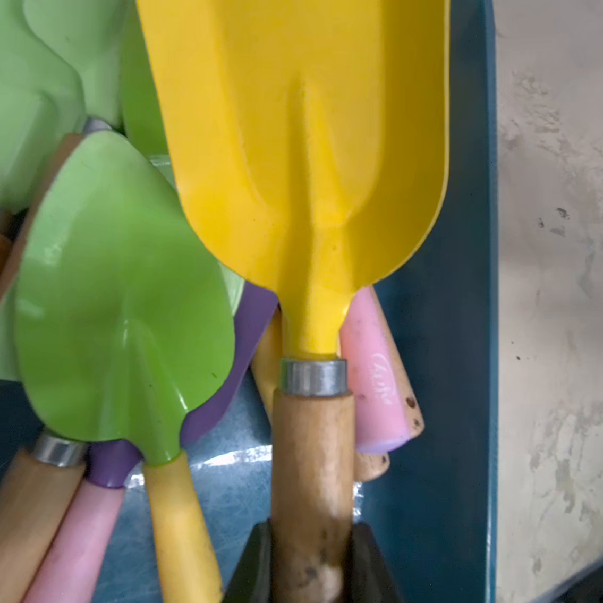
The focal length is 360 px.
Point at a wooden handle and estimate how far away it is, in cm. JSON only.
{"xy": [14, 534], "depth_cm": 12.2}
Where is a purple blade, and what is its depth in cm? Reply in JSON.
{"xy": [258, 302], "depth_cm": 15.8}
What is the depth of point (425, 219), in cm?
8.4
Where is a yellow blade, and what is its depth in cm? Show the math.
Location: (305, 89)
Edges: (176, 179), (446, 179)
Apparent span = 446 − 176 = 270 px
True span ≈ 6.6 cm
Distance from the camera = focal length × true span / apparent span = 360 × 6.6 / 270 = 8.8 cm
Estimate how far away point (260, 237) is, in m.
0.097
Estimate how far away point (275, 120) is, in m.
0.090
